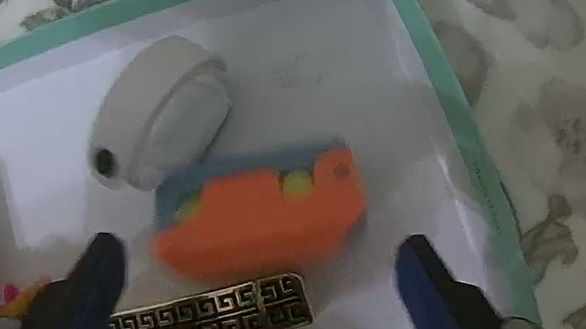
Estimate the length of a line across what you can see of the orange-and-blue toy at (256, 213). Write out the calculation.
Actual size: about 7.2 cm
Edge pixels: (154, 234), (365, 192)
Apparent size = sqrt((365 - 154)^2 + (234 - 192)^2) = 215 px
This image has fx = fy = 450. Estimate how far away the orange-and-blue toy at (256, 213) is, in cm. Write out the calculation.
Depth = focal length * actual size / apparent size = 450 * 7.2 / 215 = 15.1 cm
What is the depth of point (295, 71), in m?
0.18
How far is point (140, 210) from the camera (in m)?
0.17
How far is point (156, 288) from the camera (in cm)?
15.8
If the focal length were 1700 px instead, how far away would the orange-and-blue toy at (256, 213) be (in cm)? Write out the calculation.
Depth = focal length * actual size / apparent size = 1700 * 7.2 / 215 = 56.9 cm
